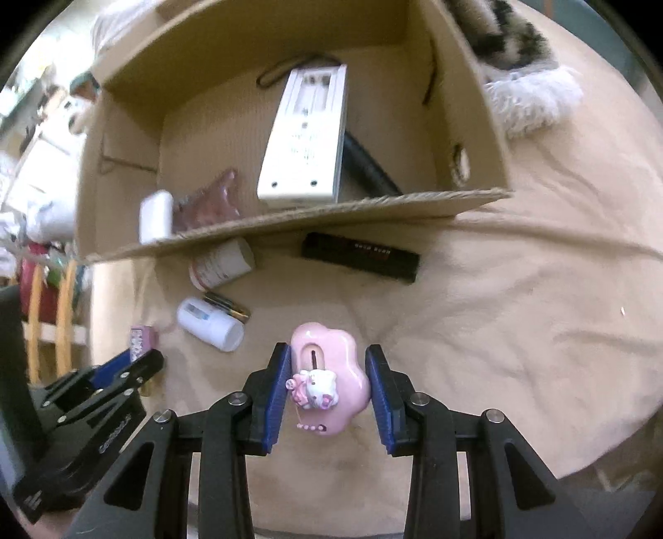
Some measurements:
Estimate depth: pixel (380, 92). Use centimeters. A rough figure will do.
17 centimeters

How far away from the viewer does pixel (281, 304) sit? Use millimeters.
180 millimeters

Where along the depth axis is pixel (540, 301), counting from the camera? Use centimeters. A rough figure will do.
14 centimeters

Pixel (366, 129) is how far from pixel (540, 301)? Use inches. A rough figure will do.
7 inches

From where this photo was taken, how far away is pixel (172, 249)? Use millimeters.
191 millimeters

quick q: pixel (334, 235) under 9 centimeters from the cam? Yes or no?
no

